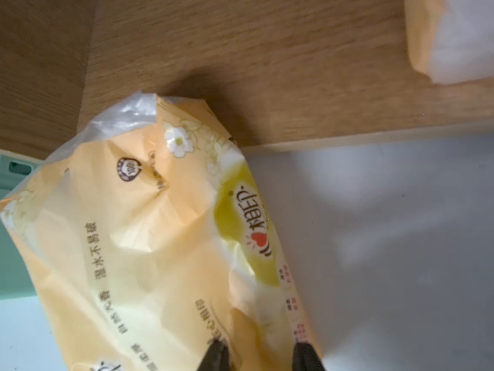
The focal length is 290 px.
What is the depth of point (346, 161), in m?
0.13
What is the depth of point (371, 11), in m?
0.12
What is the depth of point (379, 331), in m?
0.12
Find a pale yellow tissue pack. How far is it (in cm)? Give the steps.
Position in the image: (151, 249)
Opposite edges: (54, 335), (277, 235)
Size in the image = √((277 - 54)² + (335 - 235)²) = 244 px
Actual size ≈ 9.2 cm
Depth = focal length · actual size / size in the image = 290 · 9.2 / 244 = 10.9 cm
